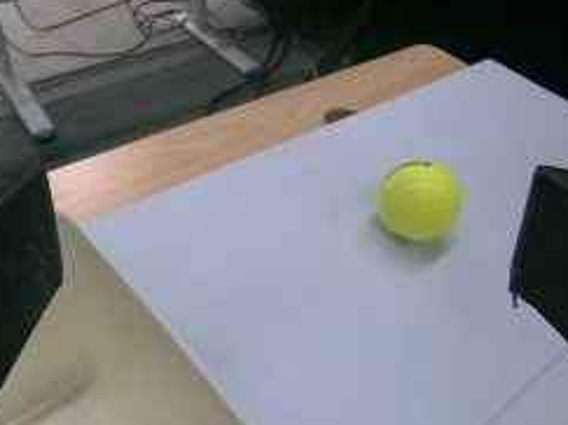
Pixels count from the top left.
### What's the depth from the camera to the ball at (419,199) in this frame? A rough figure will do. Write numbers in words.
sixteen inches

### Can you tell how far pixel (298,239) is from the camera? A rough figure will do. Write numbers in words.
seventeen inches

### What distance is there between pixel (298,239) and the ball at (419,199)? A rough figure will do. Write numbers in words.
four inches

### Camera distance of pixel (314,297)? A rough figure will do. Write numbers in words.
fifteen inches

